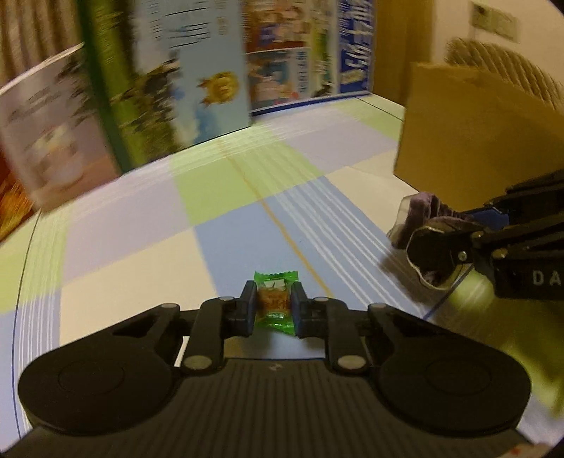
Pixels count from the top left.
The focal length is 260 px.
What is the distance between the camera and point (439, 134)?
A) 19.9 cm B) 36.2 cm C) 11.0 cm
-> A
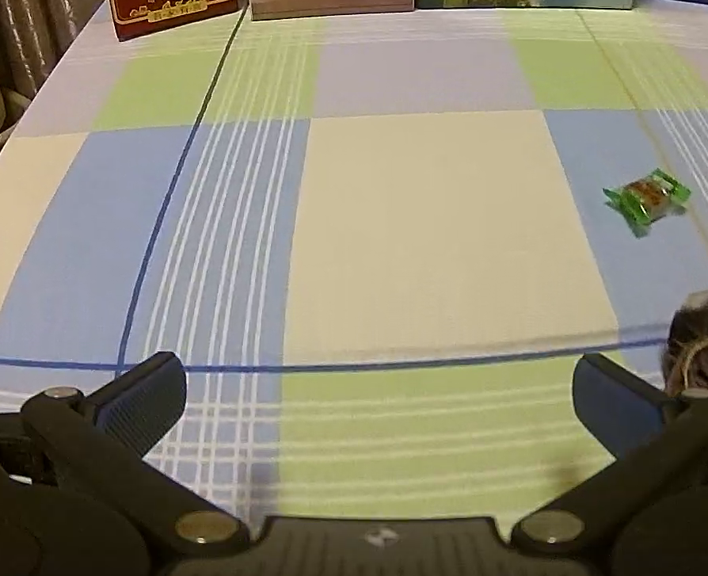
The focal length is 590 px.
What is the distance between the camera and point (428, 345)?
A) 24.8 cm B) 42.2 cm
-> A
